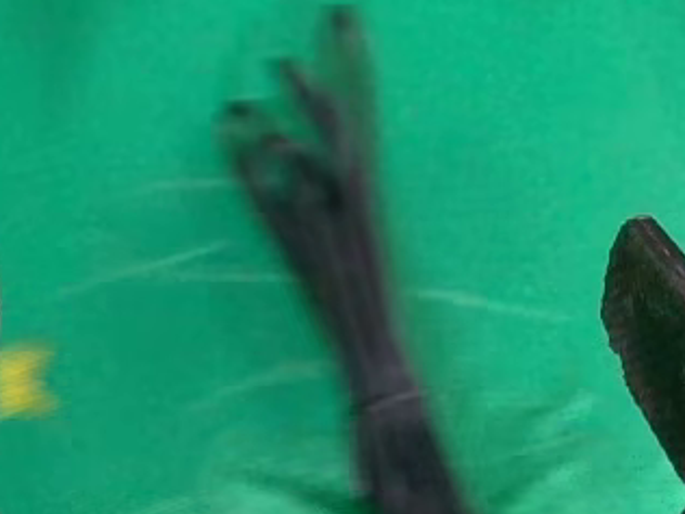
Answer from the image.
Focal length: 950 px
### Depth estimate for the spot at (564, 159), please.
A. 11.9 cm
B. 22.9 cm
B

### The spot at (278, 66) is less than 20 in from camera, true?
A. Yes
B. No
A

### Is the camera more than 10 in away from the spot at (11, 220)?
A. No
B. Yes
A

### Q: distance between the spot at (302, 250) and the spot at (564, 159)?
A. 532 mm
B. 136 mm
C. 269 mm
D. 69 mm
D

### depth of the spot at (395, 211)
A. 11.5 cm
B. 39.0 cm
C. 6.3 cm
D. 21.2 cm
D

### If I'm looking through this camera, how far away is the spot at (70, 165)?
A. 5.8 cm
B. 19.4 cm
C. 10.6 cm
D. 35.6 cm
B

